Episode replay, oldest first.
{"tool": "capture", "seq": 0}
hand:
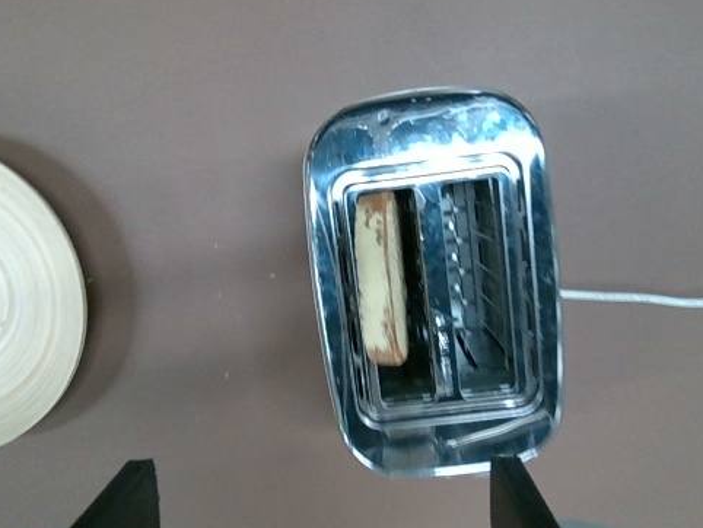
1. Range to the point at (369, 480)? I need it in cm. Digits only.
56.5
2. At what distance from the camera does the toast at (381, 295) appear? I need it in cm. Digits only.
33.2
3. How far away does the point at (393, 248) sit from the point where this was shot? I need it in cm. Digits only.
33.7
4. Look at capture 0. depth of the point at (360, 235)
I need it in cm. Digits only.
33.7
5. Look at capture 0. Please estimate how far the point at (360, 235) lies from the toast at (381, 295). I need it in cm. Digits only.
3.8
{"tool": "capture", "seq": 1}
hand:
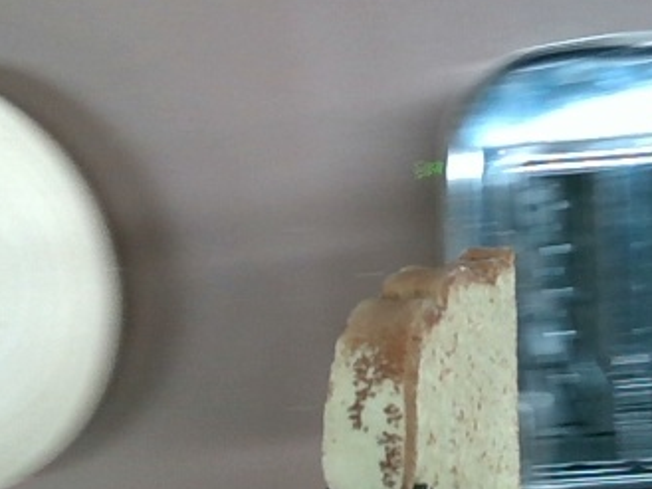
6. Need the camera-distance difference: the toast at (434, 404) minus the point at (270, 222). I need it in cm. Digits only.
-36.7
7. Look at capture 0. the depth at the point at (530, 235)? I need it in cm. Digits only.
34.7
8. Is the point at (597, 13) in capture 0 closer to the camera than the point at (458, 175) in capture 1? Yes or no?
no
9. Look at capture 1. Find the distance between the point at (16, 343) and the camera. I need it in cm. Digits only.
55.3
